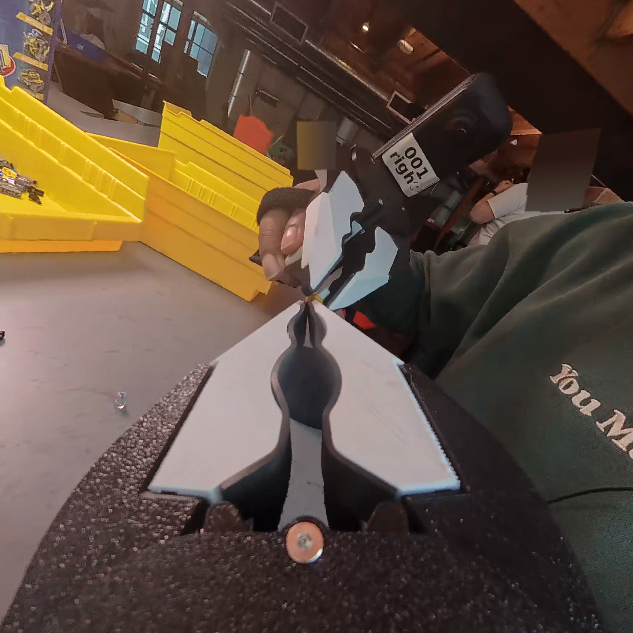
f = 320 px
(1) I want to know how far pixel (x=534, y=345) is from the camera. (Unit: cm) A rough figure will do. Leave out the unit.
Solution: 27
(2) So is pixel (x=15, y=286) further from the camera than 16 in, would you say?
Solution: Nope.
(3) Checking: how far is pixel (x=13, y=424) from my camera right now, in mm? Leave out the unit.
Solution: 189
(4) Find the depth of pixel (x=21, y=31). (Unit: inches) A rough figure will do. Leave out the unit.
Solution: 19
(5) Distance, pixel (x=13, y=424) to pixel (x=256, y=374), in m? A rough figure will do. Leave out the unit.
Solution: 0.20
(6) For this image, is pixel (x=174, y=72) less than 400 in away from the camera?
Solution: Yep.
